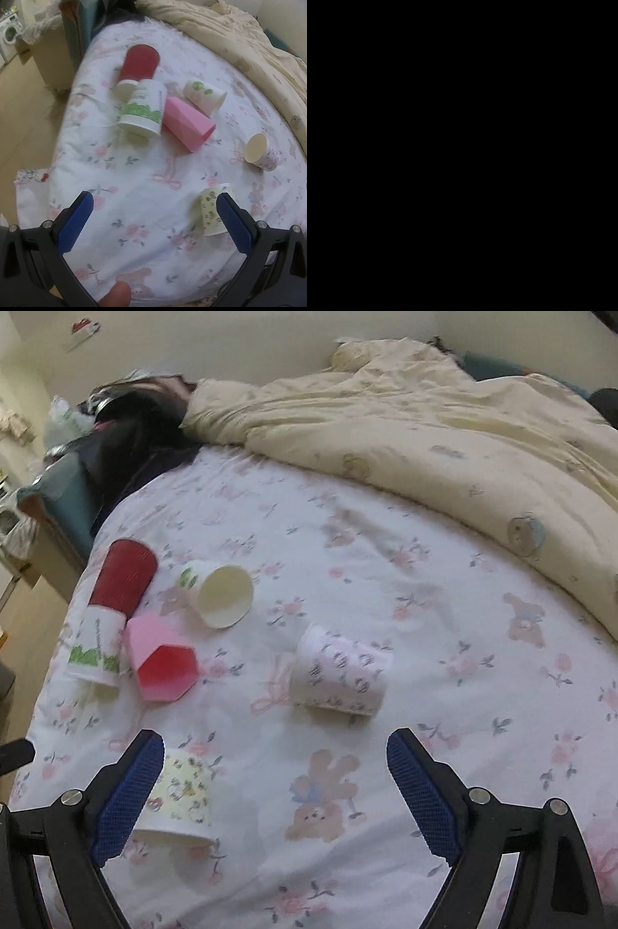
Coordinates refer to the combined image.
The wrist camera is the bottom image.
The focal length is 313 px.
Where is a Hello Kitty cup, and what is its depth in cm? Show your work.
Location: (338, 674)
Edge pixels: (293, 662), (387, 679)
Apparent span = √((387 - 293)² + (679 - 662)²) = 96 px
Physical span ≈ 7.1 cm
Distance from the camera = focal length · physical span / apparent span = 313 · 7.1 / 96 = 23.1 cm
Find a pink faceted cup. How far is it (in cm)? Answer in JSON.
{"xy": [161, 661], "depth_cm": 27.7}
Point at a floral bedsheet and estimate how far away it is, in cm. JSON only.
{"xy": [465, 626], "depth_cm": 26.6}
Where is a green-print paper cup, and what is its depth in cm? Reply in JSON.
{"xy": [95, 649], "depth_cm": 29.4}
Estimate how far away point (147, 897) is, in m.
0.181
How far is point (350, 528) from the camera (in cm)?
40.1
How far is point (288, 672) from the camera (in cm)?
29.8
